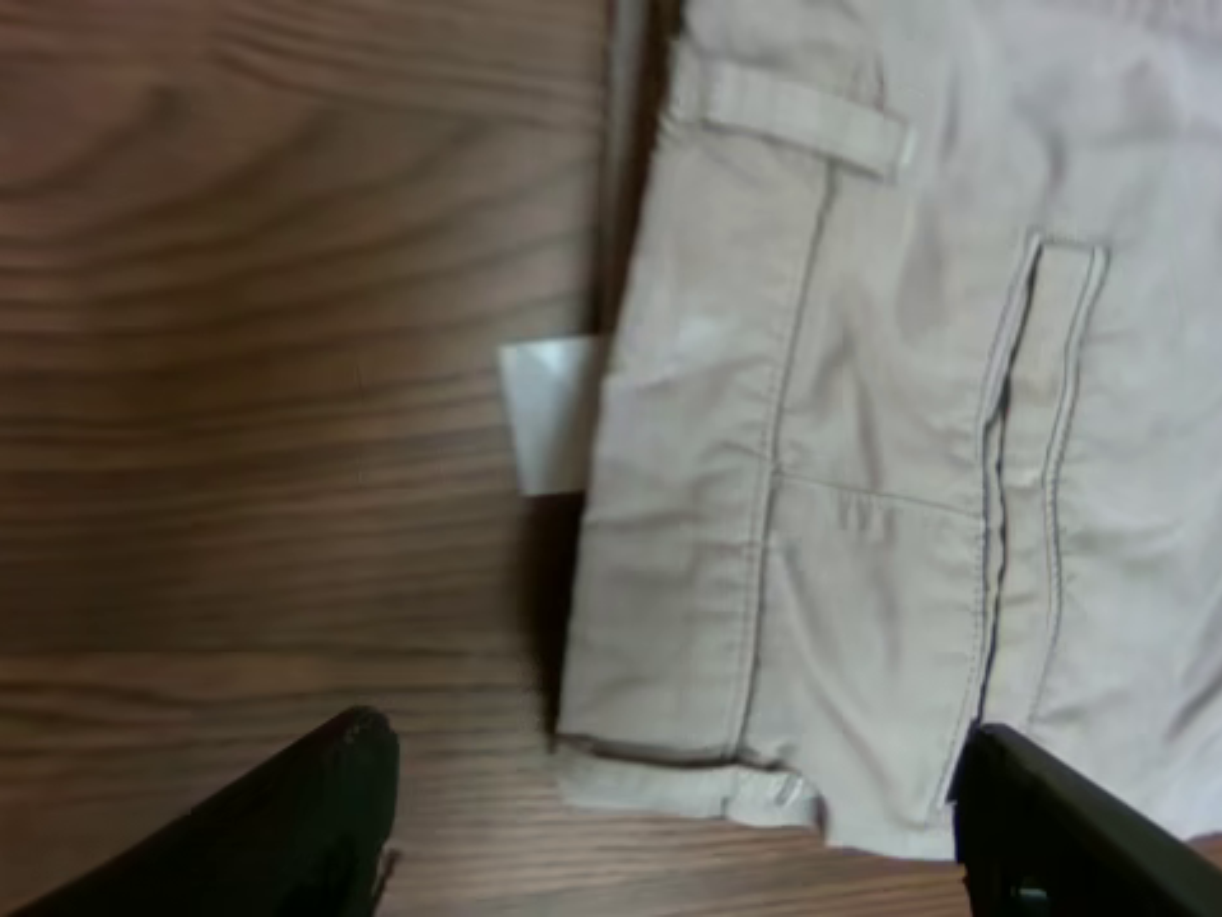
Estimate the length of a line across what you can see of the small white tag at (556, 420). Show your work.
Actual size ≈ 3.7 cm
Opposite edges: (549, 339), (563, 491)
Size in the image = √((563 - 549)² + (491 - 339)²) = 153 px
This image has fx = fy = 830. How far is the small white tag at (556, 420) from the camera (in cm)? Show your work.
Distance from the camera = focal length × actual size / size in the image = 830 × 3.7 / 153 = 20.1 cm
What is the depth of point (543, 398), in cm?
19.7
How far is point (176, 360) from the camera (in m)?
0.176
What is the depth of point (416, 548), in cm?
19.5
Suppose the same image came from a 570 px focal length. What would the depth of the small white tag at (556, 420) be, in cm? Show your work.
Distance from the camera = focal length × actual size / size in the image = 570 × 3.7 / 153 = 13.8 cm
